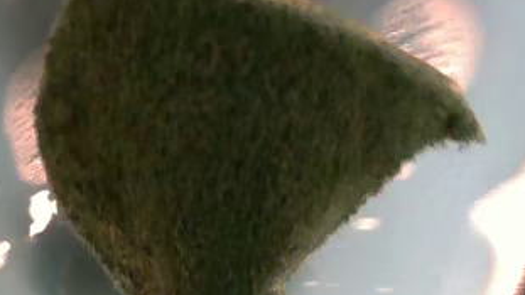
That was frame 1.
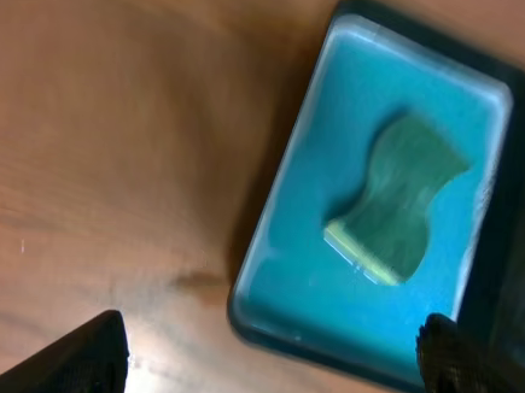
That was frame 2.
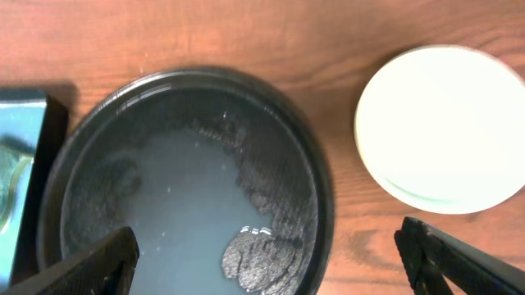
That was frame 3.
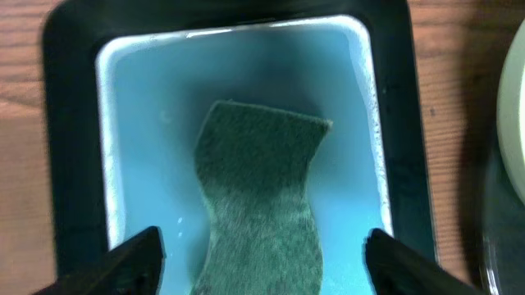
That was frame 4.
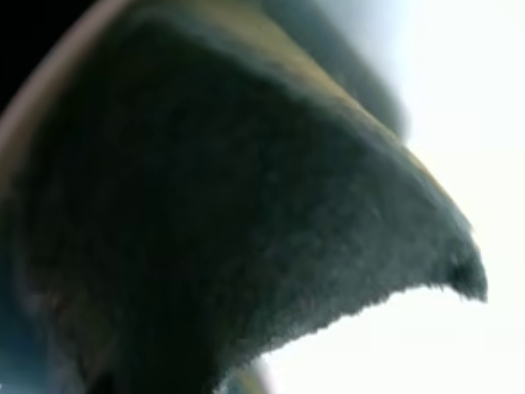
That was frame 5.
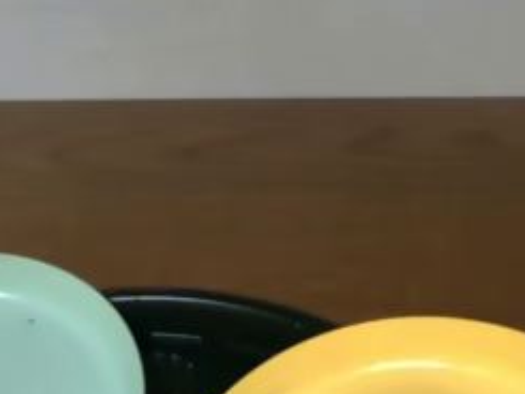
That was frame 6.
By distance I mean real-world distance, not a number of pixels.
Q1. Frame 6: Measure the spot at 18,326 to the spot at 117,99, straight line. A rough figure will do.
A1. 326 mm.

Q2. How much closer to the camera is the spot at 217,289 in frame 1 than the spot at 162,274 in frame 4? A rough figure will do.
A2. 86 mm.

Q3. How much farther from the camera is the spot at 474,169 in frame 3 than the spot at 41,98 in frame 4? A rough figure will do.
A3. 126 mm.

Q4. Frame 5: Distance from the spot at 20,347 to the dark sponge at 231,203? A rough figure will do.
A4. 43 mm.

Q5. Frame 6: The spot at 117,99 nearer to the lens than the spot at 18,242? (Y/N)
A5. N.

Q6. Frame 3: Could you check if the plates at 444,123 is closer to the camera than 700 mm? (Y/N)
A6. Y.

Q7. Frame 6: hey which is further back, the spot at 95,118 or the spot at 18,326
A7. The spot at 95,118.

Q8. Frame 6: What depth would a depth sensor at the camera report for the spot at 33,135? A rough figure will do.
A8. 576 mm.

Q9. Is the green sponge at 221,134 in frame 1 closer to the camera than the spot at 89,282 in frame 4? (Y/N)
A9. N.

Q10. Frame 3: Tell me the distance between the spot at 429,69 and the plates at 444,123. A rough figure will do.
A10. 66 mm.

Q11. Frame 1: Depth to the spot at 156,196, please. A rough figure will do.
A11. 84 mm.

